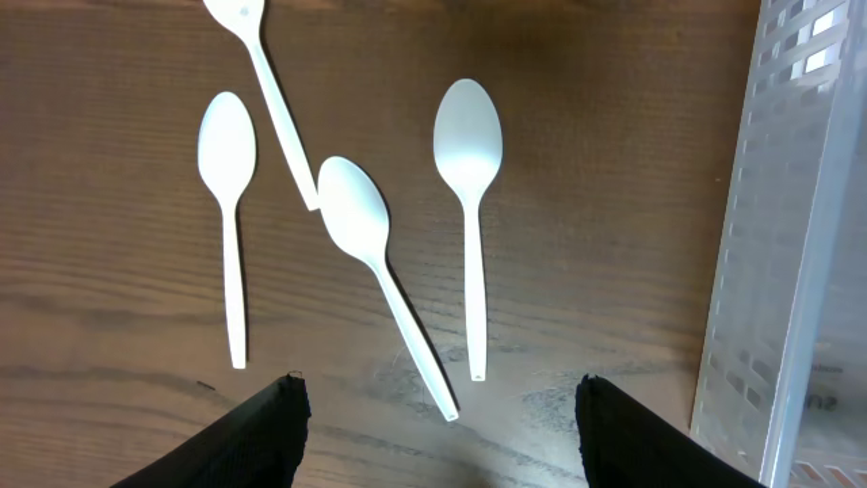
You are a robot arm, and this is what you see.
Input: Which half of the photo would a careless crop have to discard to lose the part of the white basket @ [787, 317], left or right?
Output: right
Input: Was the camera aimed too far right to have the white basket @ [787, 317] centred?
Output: no
